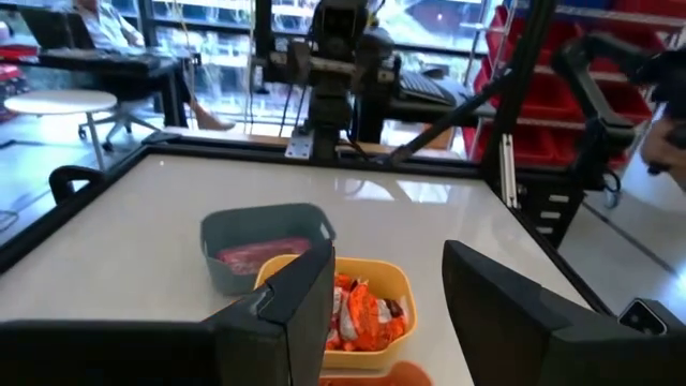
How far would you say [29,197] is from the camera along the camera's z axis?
2105 mm

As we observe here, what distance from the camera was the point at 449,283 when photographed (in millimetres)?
95

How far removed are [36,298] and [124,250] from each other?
9.8 cm

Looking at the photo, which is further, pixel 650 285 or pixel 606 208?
pixel 606 208

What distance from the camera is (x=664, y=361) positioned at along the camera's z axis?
36mm

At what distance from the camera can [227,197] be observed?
58.6 centimetres

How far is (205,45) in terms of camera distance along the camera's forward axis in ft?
10.140

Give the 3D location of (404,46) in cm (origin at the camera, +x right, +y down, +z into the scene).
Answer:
(55.2, -141.9, 327.1)

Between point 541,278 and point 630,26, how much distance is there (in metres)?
2.637

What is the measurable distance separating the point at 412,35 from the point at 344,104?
2.956 metres

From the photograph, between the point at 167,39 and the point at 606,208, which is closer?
the point at 606,208

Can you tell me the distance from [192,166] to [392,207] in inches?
15.46

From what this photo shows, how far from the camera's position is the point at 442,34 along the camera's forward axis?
3207mm

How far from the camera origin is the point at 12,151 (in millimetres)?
2578

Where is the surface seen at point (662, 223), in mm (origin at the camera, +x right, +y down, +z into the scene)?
(2383, 202, 2584)

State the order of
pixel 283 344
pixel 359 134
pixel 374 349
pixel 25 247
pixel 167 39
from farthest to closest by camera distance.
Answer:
pixel 167 39 → pixel 359 134 → pixel 25 247 → pixel 374 349 → pixel 283 344

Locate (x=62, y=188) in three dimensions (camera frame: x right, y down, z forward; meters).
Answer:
(-0.455, -0.014, 0.551)

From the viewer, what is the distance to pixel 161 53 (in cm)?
216.8

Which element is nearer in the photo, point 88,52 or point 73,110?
point 73,110

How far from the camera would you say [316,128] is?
706mm

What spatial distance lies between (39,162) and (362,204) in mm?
2933

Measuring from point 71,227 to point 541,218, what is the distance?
36.08 inches

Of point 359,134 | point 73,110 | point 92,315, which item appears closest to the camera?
point 92,315
